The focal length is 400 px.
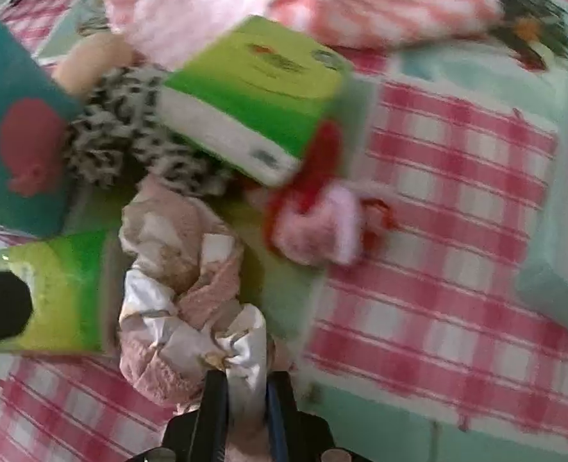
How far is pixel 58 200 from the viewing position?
0.160 metres

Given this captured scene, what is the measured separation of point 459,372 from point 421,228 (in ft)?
0.170

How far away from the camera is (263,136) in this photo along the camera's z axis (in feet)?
0.368

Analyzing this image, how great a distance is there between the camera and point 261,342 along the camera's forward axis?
11.6 cm

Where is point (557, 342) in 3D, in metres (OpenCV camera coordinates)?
(0.100, 0.036, 0.114)

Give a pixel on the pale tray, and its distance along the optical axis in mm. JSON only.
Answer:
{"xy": [550, 269], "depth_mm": 93}

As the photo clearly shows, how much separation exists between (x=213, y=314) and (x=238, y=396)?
28 millimetres

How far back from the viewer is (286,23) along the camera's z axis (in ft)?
0.525

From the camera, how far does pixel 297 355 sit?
0.129m

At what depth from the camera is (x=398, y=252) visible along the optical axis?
135 millimetres

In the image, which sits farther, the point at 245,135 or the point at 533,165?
the point at 533,165

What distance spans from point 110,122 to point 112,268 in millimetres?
55

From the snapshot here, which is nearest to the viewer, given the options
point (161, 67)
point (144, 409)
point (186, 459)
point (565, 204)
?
point (186, 459)

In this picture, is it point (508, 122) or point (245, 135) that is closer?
point (245, 135)

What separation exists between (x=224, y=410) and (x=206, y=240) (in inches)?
2.24

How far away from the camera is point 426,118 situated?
15.2 centimetres

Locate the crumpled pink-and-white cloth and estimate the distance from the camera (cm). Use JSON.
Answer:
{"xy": [184, 301], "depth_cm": 11.9}

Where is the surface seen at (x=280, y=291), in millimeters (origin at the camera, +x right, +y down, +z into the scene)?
(-1, 21, 138)

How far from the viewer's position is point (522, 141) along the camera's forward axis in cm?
14.3
